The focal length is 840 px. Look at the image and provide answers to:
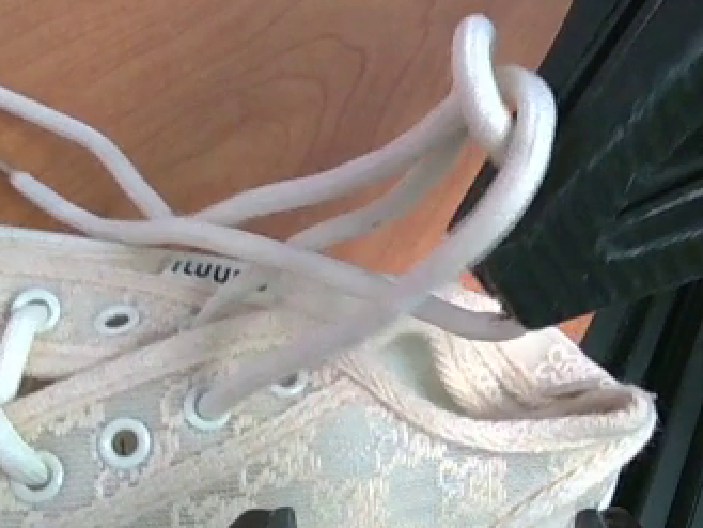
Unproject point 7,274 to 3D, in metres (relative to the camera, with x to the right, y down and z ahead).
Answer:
(-0.069, 0.002, 0.176)

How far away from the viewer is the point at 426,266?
113mm

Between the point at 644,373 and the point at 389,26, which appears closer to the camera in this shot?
the point at 644,373

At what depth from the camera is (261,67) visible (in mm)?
303

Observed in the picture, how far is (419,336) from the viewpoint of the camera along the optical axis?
0.189 meters

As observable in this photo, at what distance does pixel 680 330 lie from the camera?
31.9 centimetres

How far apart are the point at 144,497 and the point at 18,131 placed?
0.462 ft

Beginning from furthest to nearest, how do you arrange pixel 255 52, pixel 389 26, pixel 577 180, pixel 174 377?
pixel 389 26, pixel 255 52, pixel 174 377, pixel 577 180

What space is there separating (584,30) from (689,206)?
1.13 inches

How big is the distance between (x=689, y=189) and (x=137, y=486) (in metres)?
0.105

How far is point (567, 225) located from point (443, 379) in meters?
0.098

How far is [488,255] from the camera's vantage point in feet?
0.357

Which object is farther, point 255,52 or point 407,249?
point 255,52

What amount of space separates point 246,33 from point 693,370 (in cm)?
20.8

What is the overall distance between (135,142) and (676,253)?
0.629ft

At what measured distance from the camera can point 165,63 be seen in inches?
11.26

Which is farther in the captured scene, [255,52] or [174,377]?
[255,52]

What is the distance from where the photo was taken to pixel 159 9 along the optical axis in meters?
0.298

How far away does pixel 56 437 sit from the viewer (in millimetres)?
153

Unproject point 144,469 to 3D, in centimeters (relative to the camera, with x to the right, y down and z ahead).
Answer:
(-3.7, 3.6, 15.3)

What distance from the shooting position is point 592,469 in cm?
17.6

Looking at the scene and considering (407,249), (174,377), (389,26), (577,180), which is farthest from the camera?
(389,26)

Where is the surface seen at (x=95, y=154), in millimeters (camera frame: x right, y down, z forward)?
(-76, -32, 256)
